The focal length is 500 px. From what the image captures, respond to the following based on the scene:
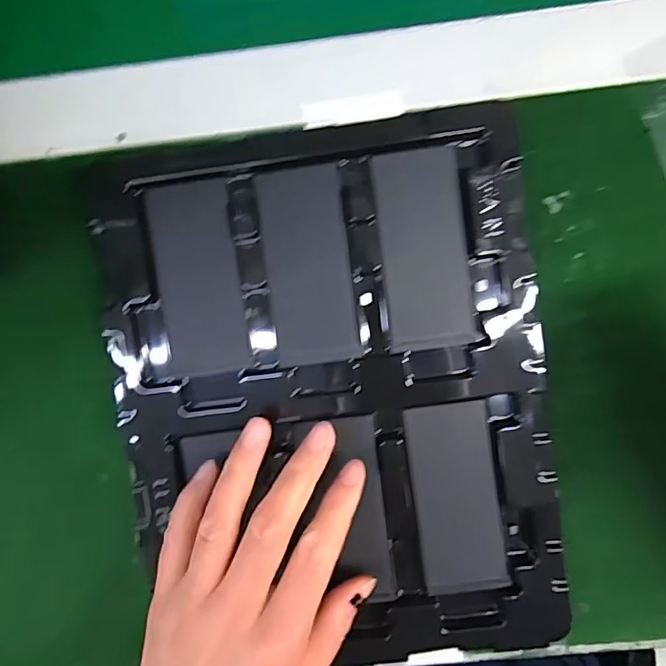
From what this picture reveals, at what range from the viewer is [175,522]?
0.239 meters

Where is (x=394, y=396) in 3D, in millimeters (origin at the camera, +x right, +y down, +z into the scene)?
(32, 33, 259)

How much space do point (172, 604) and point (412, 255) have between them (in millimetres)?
200

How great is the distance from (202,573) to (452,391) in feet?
0.479

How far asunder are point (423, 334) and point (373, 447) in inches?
2.53

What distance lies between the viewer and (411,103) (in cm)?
25.2

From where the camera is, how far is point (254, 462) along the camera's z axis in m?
0.231

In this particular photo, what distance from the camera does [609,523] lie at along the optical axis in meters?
0.267

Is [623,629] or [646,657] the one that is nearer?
[623,629]

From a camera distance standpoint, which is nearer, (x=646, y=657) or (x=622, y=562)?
(x=622, y=562)

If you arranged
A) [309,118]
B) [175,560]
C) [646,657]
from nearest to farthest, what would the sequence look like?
[175,560] < [309,118] < [646,657]

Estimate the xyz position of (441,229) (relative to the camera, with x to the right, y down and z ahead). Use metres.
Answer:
(0.054, -0.052, 0.249)

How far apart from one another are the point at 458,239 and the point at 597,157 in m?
0.084

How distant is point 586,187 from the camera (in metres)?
0.252

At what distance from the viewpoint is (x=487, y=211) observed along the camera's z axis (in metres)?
0.242

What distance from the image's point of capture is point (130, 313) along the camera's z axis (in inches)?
10.07

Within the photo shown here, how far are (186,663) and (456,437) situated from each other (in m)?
0.160

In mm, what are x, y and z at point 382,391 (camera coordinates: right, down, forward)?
(26, 31, 260)

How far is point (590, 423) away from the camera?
26.2 centimetres

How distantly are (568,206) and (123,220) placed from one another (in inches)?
9.06

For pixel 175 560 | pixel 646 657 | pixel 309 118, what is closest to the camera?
pixel 175 560

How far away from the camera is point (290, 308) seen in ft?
0.844

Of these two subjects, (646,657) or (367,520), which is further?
(646,657)
